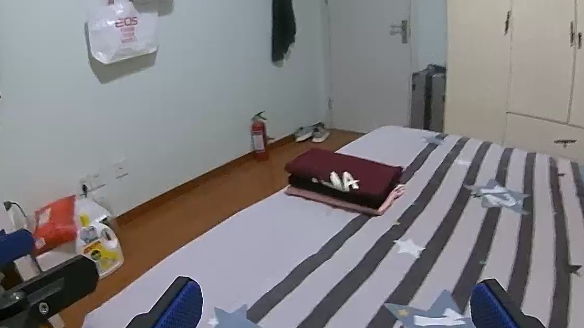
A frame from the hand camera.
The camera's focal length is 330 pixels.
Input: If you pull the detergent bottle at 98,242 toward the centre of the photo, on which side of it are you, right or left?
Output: right
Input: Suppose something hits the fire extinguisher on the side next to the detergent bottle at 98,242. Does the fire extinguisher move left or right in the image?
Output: right
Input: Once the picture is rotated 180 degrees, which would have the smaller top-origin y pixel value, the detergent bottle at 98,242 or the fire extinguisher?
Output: the detergent bottle
